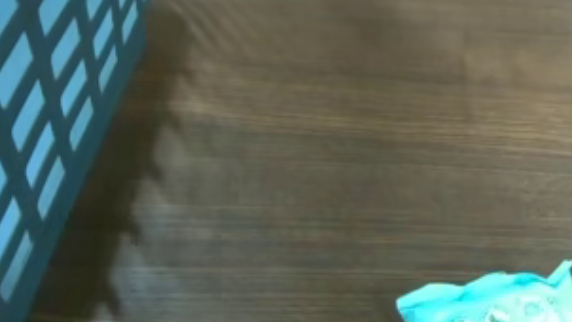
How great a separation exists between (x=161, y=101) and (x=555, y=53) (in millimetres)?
257

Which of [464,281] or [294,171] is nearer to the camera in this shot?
[464,281]

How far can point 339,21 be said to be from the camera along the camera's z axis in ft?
1.363

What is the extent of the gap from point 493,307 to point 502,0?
260 mm

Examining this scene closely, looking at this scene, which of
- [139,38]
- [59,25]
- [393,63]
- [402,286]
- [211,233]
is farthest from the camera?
[393,63]

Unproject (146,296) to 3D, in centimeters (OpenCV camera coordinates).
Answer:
(-6.2, 6.2, 29.5)

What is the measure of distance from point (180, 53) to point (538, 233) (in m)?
0.239

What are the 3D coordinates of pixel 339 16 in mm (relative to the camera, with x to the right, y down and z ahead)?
(38, -99, 418)

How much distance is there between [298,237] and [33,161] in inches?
4.98

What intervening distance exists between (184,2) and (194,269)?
0.203 meters

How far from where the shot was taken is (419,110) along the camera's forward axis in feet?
1.194

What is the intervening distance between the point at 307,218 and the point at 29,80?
0.148 meters

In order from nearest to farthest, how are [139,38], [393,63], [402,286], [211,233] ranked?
[402,286] → [211,233] → [139,38] → [393,63]

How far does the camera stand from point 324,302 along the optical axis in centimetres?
29.0

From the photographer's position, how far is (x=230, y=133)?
0.355m

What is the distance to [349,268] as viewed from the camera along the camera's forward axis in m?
0.301

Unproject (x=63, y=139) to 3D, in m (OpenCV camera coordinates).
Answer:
(-0.091, -0.009, 0.271)

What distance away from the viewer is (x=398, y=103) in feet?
1.209

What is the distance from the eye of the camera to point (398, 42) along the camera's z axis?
0.402m

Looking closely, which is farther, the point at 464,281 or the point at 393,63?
the point at 393,63

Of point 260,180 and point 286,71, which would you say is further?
point 286,71

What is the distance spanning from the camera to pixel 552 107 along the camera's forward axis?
365 mm

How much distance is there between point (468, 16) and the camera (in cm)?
41.9
